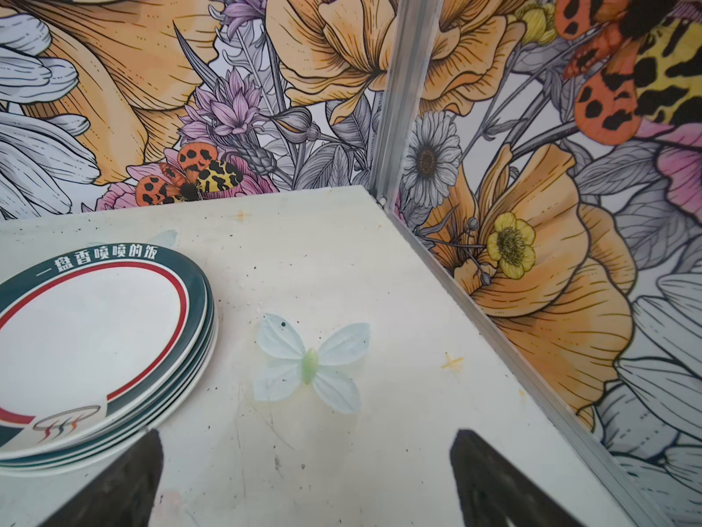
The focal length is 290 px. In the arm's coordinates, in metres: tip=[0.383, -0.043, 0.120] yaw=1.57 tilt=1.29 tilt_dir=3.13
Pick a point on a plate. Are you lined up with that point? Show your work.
Plate: pixel (60, 350)
Where the gripper would land if lowered vertically: below the picture
Gap right in the picture ≈ -0.181 m
Gap up in the picture ≈ 0.096 m
Picture right, in the arm's axes = (cos(yaw), sin(yaw)) = (cos(1.57), sin(1.57)) = (0.001, 1.000)
Picture up, in the arm's axes = (-sin(yaw), cos(yaw)) = (-1.000, 0.001)
Move = gap right * picture right + gap up * picture up = -0.181 * (0.001, 1.000) + 0.096 * (-1.000, 0.001) = (-0.096, -0.181) m
Goal = tip + move = (0.383, -0.043) + (-0.096, -0.181) = (0.287, -0.224) m
Length of the move = sqrt((-0.096)^2 + (-0.181)^2) = 0.205 m
Lined up (within 0.02 m)? 0.205 >= 0.02, so no
